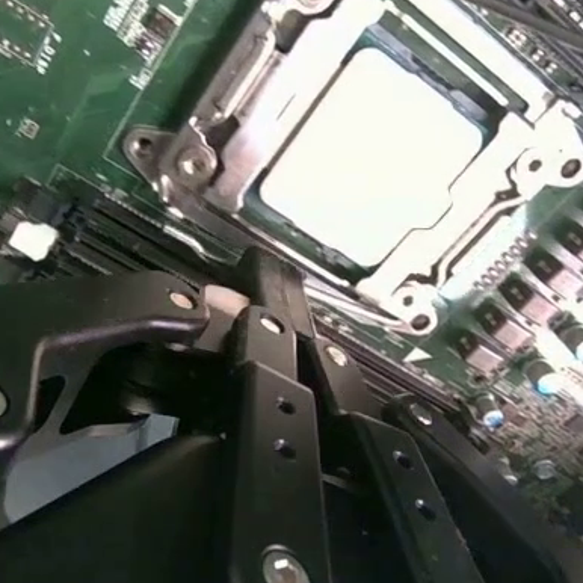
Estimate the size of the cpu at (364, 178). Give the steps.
True size: about 4.4 cm
Edge pixels: (319, 241), (431, 87)
Apparent size = sqrt((431 - 319)^2 + (241 - 87)^2) = 190 px
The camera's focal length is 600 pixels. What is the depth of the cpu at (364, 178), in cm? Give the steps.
Depth = focal length * true size / apparent size = 600 * 4.4 / 190 = 13.9 cm
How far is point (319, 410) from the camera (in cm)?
11.0
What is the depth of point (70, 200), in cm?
14.2
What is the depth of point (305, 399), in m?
0.10
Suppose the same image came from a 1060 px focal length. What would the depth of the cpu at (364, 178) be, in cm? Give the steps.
Depth = focal length * true size / apparent size = 1060 * 4.4 / 190 = 24.5 cm
